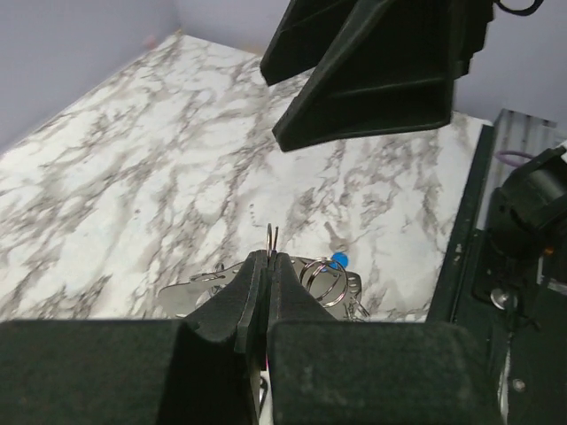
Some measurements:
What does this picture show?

It shows black robot gripper fingers over a marble-patterned surface, with thin wire loops and a small blue piece nearby and another black gripper above.

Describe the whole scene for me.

The camera looks past a pair of black gripper fingers towards a white marble-patterned surface with grey veins. Just beyond the fingers are a pale grey item, some thin wire loops and a small blue piece. Another dark gripper reaches in from the upper right, with more dark equipment along the right side.

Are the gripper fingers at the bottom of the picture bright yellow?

No, they're black.

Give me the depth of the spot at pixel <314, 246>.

47.5 cm.

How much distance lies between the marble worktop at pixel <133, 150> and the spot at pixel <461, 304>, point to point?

54.8 cm.

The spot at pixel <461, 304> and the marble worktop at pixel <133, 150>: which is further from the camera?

The marble worktop at pixel <133, 150>.

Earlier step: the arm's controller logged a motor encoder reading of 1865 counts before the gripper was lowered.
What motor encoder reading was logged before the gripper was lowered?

The logged motor encoder reading was 1865 counts.

